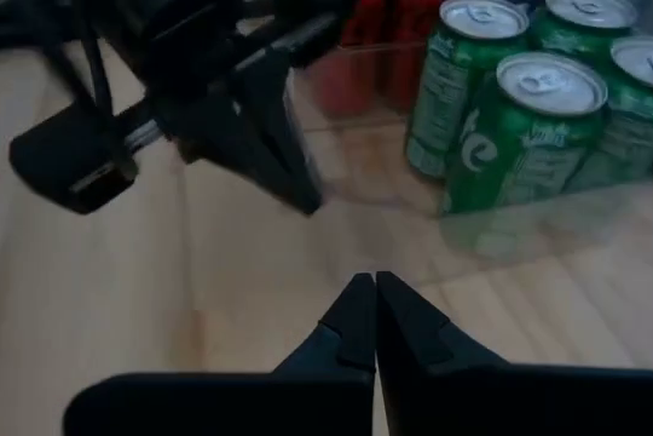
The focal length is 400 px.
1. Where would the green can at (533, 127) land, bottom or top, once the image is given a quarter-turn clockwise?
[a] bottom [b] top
a
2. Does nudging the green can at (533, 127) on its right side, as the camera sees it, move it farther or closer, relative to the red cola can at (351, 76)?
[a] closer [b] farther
a
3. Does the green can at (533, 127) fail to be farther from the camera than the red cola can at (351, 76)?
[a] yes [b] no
a
